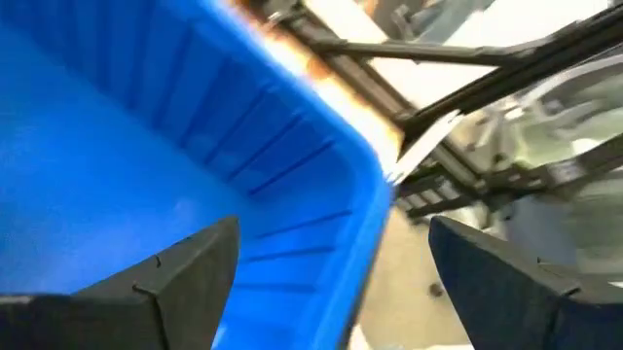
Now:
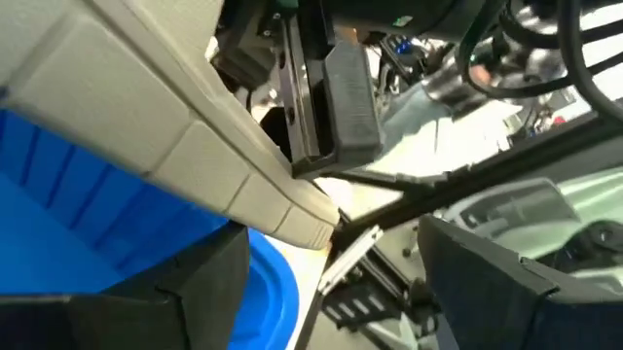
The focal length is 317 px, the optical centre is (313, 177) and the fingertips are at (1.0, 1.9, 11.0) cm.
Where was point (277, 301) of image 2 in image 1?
[366, 181]
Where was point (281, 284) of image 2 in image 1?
[367, 166]
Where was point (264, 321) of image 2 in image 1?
[354, 201]
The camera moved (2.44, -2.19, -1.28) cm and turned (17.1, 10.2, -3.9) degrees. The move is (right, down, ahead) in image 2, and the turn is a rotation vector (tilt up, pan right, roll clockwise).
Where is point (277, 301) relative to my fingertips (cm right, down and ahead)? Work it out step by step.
In image 1: (366, 181)
Lens distortion: small
Without the rotation = (366, 181) rotated by (-17.1, -10.2, 3.9) degrees = (306, 280)
Shift in x = 306 - 277 = 29 px
Pixels from centre = 306 - 313 = -7 px
Depth = (focal length * move right - pixels from centre * move ahead) / shift = (317 * 2.44 - (-7) * (-1.28)) / 29 = (773.48 - 8.96) / 29 = 764.52 / 29 = 26.4 cm
Right of the camera = (x - centre x) * depth / focal length = (277 - 313) * 26.4 / 317 = -3.0 cm
Down from the camera = (y - centre y) * depth / focal length = (301 - 177) * 26.4 / 317 = 10.3 cm
From the fingertips = (right, down, depth) - fingertips = (-3.0, 10.3, 26.4) - (1.0, 1.9, 11.0) = (-4.0, 8.4, 15.4) cm
Between the fingers? no
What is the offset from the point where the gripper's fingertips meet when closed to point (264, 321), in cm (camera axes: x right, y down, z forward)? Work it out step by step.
In image 1: (354, 201)
Lens distortion: small
Without the rotation = (354, 201) rotated by (-17.1, -10.2, 3.9) degrees = (293, 302)
Shift in x = 293 - 264 = 29 px
Pixels from centre = 293 - 313 = -20 px
Depth = (focal length * move right - pixels from centre * move ahead) / shift = (317 * 2.44 - (-20) * (-1.28)) / 29 = (773.48 - 25.6) / 29 = 747.88 / 29 = 25.8 cm
Right of the camera = (x - centre x) * depth / focal length = (264 - 313) * 25.8 / 317 = -4.0 cm
Down from the camera = (y - centre y) * depth / focal length = (321 - 177) * 25.8 / 317 = 11.7 cm
From the fingertips = (right, down, depth) - fingertips = (-4.0, 11.7, 25.8) - (1.0, 1.9, 11.0) = (-5.0, 9.8, 14.8) cm
Between the fingers? no
